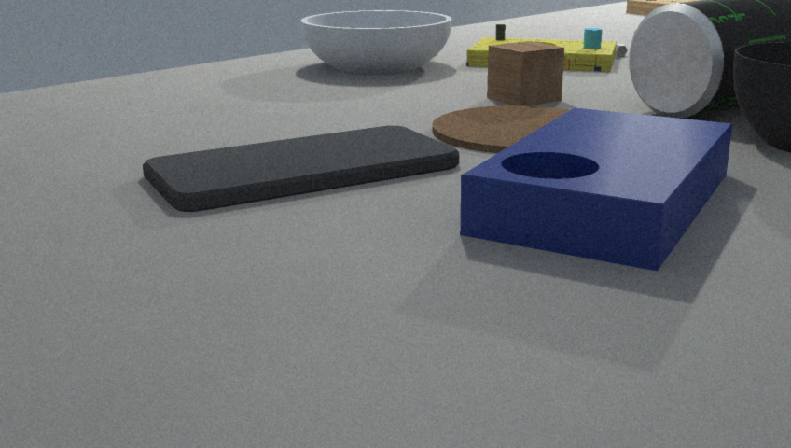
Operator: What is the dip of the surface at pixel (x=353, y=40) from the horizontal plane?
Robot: 80 deg
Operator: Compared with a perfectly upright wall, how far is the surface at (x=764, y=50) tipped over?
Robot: 1 deg
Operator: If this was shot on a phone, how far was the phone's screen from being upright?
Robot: 20 deg
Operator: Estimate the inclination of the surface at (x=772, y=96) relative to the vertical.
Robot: 11 deg
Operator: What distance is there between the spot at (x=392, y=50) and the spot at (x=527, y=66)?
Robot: 125 millimeters
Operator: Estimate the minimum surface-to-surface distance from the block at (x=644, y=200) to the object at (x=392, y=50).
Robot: 223 millimeters
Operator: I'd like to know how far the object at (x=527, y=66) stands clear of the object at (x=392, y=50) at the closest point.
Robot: 83 millimeters
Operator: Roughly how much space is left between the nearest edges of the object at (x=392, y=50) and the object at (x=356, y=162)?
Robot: 170 millimeters
